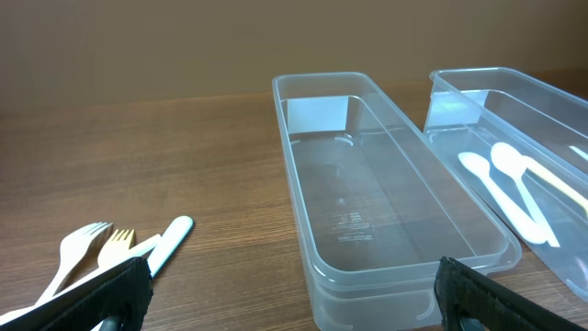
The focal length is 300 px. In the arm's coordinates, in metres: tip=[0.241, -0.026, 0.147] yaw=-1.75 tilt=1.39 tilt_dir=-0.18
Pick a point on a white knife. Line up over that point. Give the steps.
White knife: pixel (139, 248)
Where the gripper would land: below the image
Error right in the image ≈ -0.152 m
Error up in the image ≈ 0.128 m
Image right, in the arm's axes = (cos(yaw), sin(yaw)) = (cos(-1.75), sin(-1.75)) = (-0.178, -0.984)
Image up, in the arm's axes = (-sin(yaw), cos(yaw)) = (0.984, -0.178)
Move = error right × image right + error up × image up = -0.152 × (-0.178, -0.984) + 0.128 × (0.984, -0.178) = (0.153, 0.127) m
New position = tip + move = (0.241, -0.026) + (0.153, 0.127) = (0.394, 0.101) m
Distance to move = √(0.153² + 0.127²) = 0.199 m
Already lined up (within 0.02 m)? 0.199 ≥ 0.02, so no
